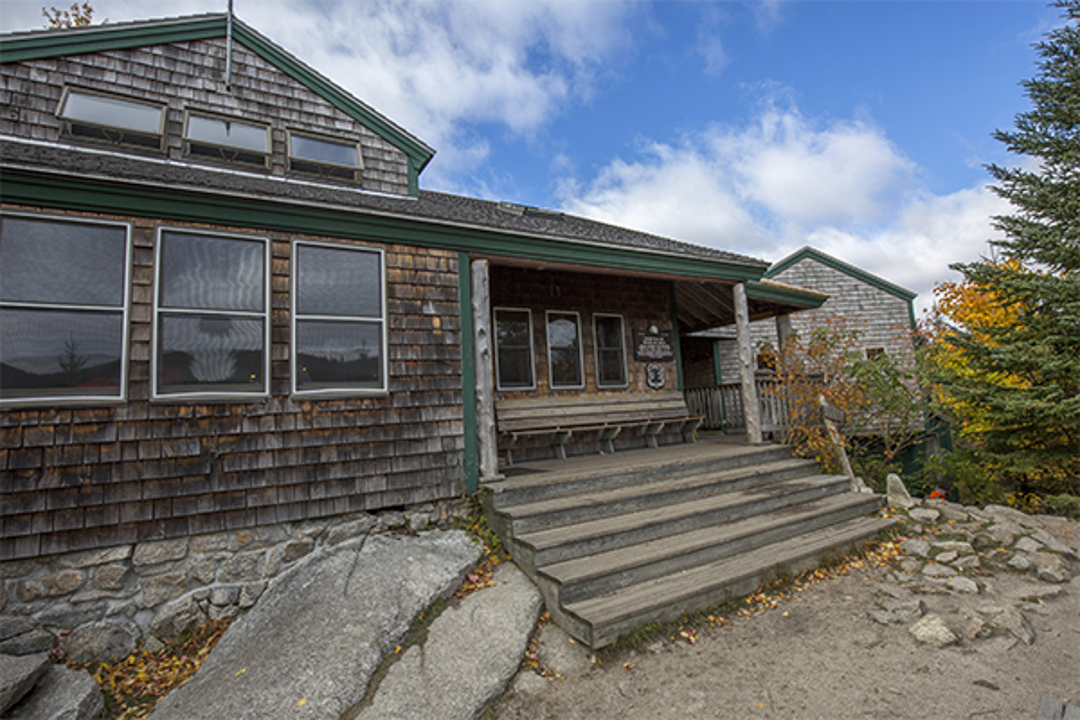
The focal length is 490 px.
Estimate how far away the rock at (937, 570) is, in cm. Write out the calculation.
Endpoints: (922, 570), (956, 572)
Actual size ≈ 31.7 cm
Size in pixels = √((956 − 922)² + (572 − 570)²) = 34 px
Distance from the camera = focal length × actual size ÷ size in pixels = 490 × 31.7 ÷ 34 = 456.9 cm
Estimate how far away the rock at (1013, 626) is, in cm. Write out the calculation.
Endpoints: (996, 614), (1034, 640)
Actual size ≈ 33.3 cm
Size in pixels = √((1034 − 996)² + (640 − 614)²) = 46 px
Distance from the camera = focal length × actual size ÷ size in pixels = 490 × 33.3 ÷ 46 = 354.7 cm
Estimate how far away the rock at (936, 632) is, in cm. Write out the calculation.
Endpoints: (923, 616), (946, 646)
Actual size ≈ 26.6 cm
Size in pixels = √((946 − 923)² + (646 − 616)²) = 38 px
Distance from the camera = focal length × actual size ÷ size in pixels = 490 × 26.6 ÷ 38 = 343.0 cm
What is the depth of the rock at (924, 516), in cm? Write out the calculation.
Endpoints: (908, 512), (939, 517)
Actual size ≈ 36.4 cm
Size in pixels = √((939 − 908)² + (517 − 512)²) = 31 px
Distance from the camera = focal length × actual size ÷ size in pixels = 490 × 36.4 ÷ 31 = 575.4 cm
